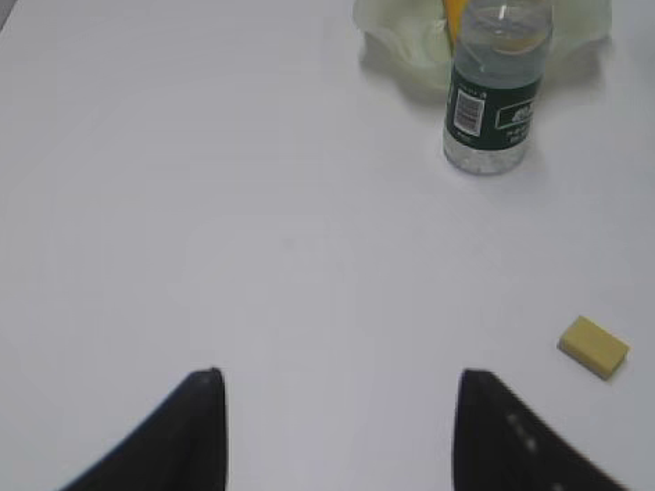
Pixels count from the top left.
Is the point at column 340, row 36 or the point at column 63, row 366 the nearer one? The point at column 63, row 366
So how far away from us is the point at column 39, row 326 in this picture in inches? 16.7 inches
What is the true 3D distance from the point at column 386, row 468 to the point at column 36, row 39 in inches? 20.0 inches
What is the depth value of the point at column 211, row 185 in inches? 19.6 inches
